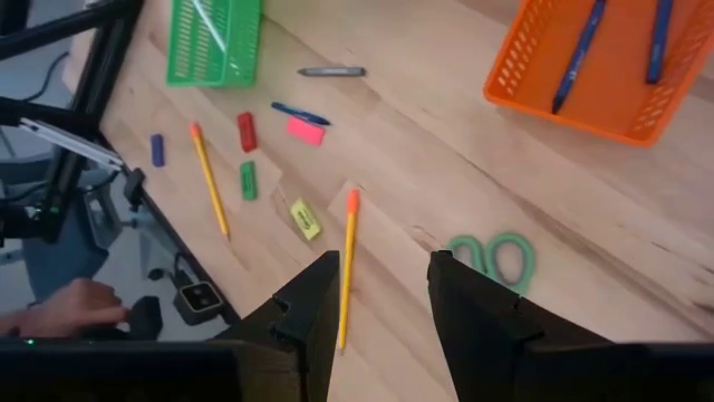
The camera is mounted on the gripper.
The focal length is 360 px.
From the end effector fingertips to the scissors at pixel <484, 258> it is 0.240m.
From the end effector fingertips to the blue pen at pixel <581, 45> it is 0.280m.
From the end effector fingertips to the orange bin at pixel <620, 107> it is 0.268m.
